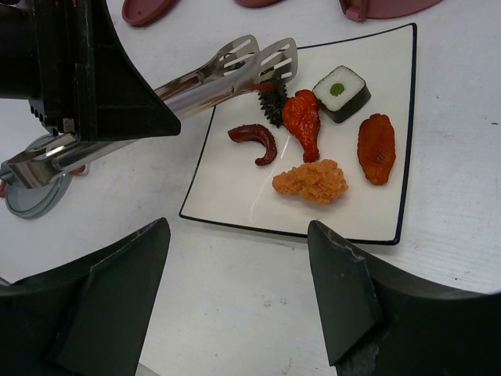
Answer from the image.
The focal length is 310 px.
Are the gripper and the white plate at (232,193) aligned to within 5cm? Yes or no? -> No
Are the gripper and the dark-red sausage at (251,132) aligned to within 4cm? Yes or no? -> No
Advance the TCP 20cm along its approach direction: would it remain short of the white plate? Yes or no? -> No
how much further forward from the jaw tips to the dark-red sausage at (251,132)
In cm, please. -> Around 17.6cm forward.
